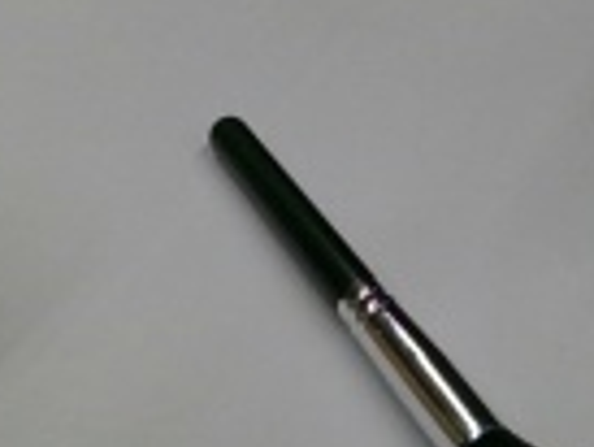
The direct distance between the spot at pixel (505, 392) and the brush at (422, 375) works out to 0.023 meters.
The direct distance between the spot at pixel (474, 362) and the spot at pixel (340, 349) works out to 0.030 meters.
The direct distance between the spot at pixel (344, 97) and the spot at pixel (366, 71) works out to 0.017 meters.
